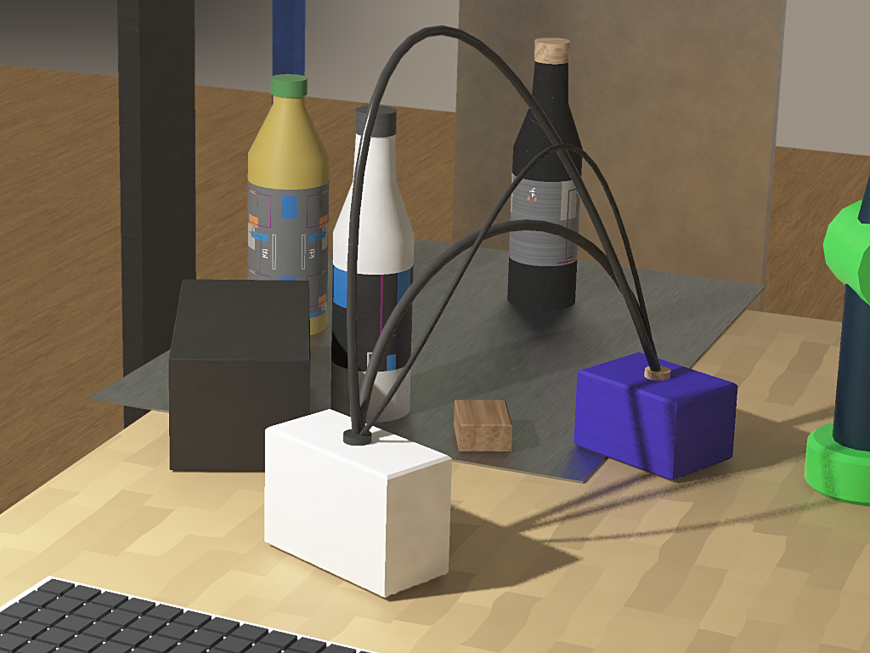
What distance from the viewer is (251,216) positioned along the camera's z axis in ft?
6.068

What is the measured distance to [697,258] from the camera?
12.885 ft

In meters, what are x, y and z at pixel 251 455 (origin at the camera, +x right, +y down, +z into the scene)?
(-0.128, 0.090, 1.573)

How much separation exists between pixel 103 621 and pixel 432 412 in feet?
1.477

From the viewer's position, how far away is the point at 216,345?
5.178 feet

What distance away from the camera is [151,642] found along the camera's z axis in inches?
50.42

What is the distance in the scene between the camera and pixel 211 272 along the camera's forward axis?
16.162 feet

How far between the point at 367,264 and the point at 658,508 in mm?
282

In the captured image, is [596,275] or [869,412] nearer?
[869,412]

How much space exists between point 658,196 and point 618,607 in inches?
101.72

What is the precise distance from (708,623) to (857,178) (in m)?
4.683

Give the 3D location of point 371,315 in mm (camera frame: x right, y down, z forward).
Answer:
(-47, -8, 1651)

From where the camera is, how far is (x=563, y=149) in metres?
1.515

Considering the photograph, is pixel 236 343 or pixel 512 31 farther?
pixel 512 31

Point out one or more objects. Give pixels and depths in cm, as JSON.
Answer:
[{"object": "block", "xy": [483, 426], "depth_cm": 161.8}, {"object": "bottle", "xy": [375, 275], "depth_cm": 164.2}]

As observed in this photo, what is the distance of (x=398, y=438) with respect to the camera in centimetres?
141.8

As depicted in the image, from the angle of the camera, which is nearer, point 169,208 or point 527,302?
point 527,302

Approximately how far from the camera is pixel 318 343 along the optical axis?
1.853 meters
